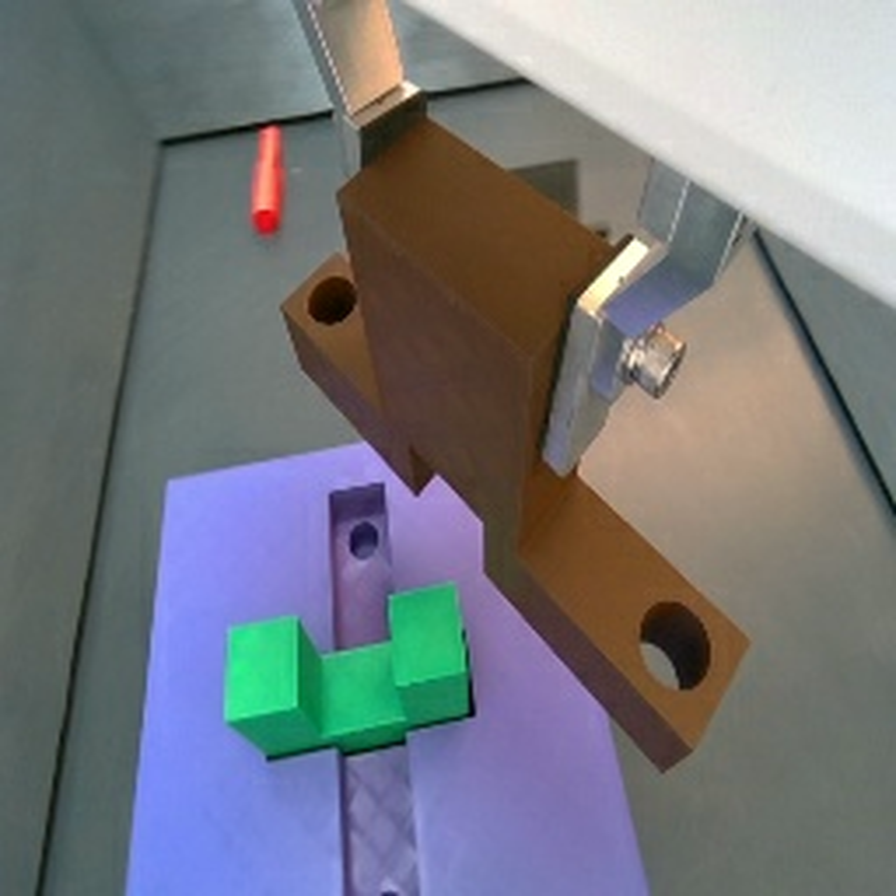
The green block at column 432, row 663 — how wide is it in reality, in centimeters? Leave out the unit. 3.0
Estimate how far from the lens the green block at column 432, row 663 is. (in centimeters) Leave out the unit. 22.7
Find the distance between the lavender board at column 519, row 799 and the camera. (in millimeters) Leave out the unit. 254
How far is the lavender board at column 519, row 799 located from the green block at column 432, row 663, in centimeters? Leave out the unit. 7.4
